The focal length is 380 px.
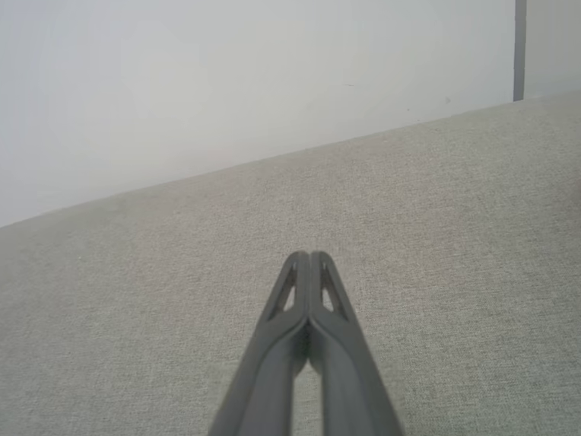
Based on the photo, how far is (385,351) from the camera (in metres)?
0.212

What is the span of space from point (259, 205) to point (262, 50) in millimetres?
337

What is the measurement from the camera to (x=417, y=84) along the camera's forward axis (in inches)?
23.86

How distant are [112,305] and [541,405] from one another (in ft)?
1.021

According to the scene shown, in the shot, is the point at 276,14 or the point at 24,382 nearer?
the point at 24,382

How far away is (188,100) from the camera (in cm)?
66.6

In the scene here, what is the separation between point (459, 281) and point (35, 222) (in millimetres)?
618

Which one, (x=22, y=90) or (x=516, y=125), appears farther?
(x=22, y=90)

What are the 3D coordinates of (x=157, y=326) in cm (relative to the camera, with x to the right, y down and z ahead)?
(-10.0, 8.2, 28.5)

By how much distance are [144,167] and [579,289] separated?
2.372 ft

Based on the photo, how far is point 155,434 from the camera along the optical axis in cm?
21.9

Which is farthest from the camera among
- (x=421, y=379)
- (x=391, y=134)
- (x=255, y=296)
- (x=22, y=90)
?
(x=22, y=90)

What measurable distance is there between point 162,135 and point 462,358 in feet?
2.139

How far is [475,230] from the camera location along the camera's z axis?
0.263 m

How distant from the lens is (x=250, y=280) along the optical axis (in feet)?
0.955

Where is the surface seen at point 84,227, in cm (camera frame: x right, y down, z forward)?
(-26.5, 1.1, 49.4)

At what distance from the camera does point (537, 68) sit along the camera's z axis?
60.6 cm

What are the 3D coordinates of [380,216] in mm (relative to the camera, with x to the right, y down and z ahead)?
(74, -2, 304)

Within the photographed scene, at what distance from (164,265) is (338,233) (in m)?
0.161

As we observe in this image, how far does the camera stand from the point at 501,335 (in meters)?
0.199

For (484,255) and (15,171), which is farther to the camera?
(15,171)

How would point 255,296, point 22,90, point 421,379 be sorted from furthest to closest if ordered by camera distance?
point 22,90
point 255,296
point 421,379

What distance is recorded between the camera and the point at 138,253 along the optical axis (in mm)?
379
